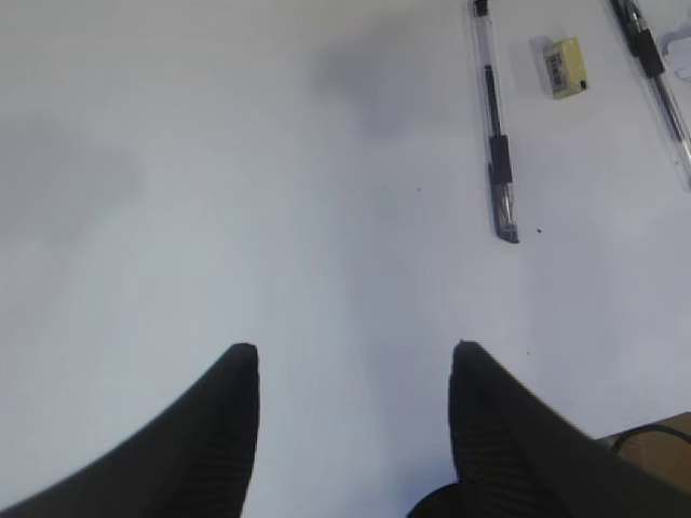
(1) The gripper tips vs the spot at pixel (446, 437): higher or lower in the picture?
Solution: Higher
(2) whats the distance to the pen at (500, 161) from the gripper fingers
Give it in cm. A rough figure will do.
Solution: Approximately 24 centimeters
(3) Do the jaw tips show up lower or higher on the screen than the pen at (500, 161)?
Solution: Lower
